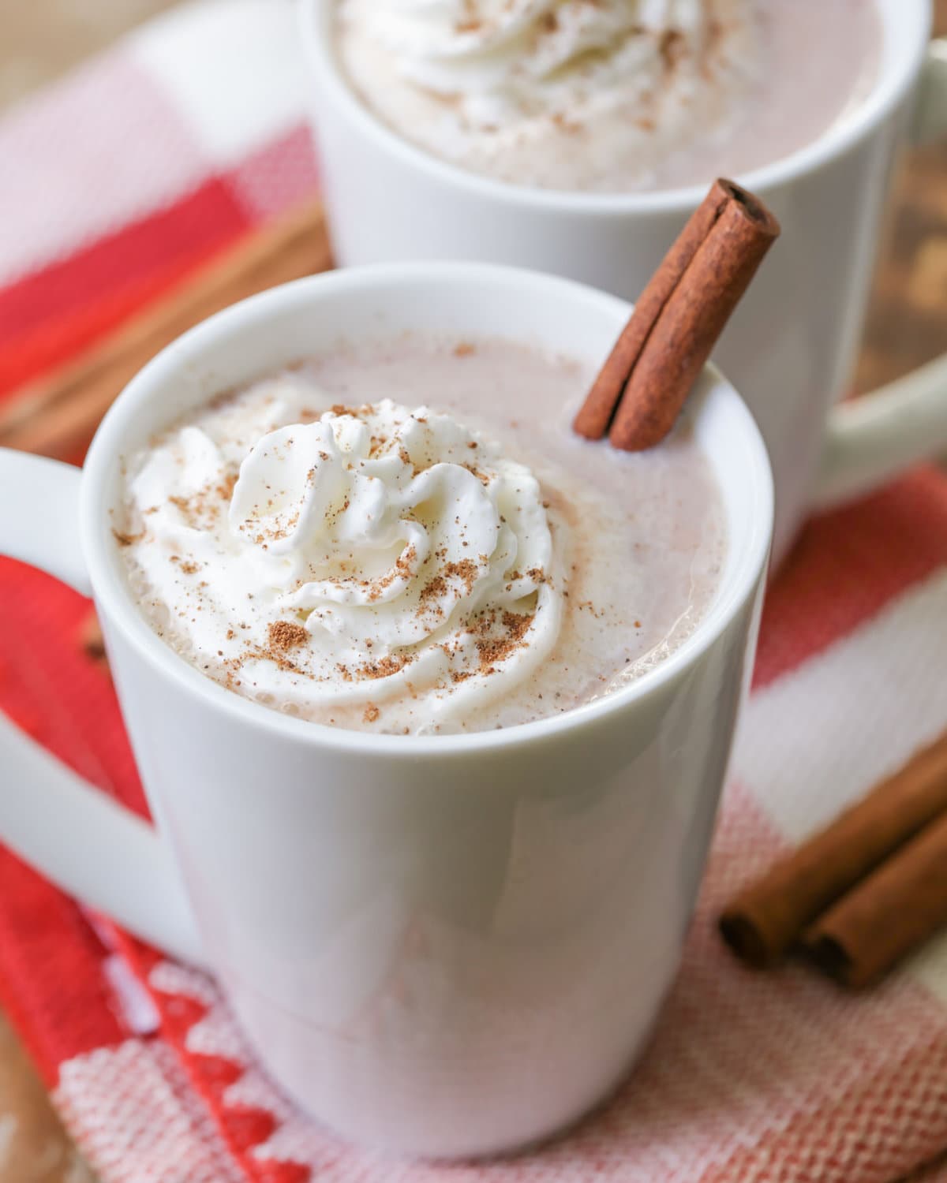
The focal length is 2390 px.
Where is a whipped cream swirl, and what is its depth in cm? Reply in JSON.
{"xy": [350, 560], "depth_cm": 29.8}
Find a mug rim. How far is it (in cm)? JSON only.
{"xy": [345, 736], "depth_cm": 27.6}
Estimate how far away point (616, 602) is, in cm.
30.0
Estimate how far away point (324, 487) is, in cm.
29.2
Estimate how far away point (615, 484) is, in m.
0.316
